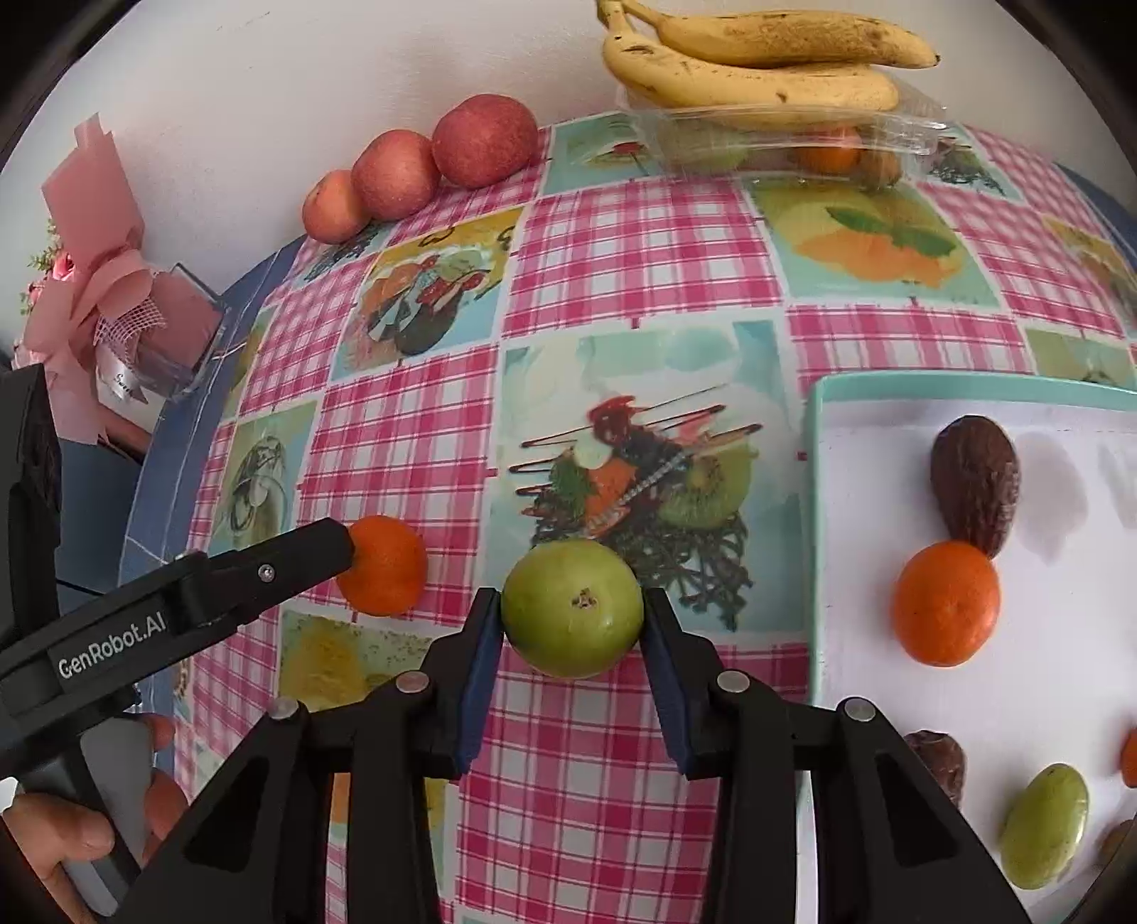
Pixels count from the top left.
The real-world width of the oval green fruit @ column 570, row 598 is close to 3.5 cm.
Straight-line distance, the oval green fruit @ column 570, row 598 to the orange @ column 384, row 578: 8.3 cm.
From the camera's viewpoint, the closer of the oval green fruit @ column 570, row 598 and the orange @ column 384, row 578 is the oval green fruit.
